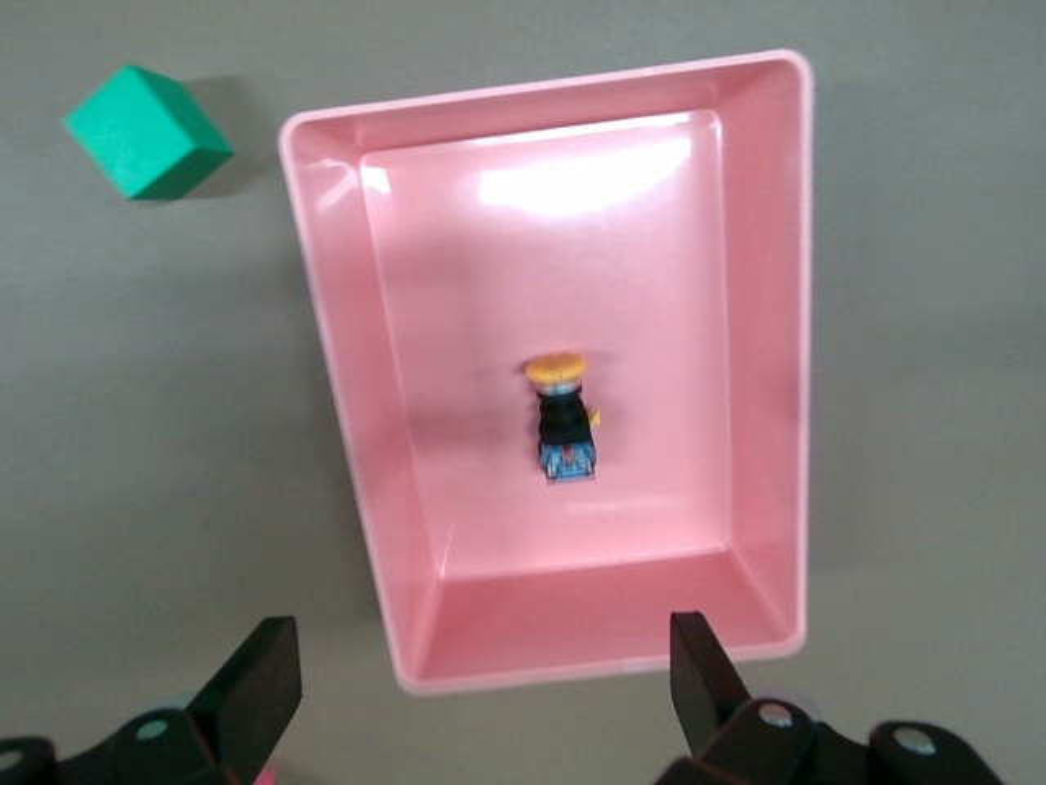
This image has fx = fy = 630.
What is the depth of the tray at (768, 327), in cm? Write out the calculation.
Physical span ≈ 23.8 cm
Edge pixels: (338, 410), (808, 350)
Span in pixels = √((808 - 338)² + (410 - 350)²) = 474 px
Distance = focal length · physical span / span in pixels = 630 · 23.8 / 474 = 31.6 cm
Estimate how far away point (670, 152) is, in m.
0.373
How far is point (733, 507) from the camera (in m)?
0.440
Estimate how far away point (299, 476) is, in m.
0.438
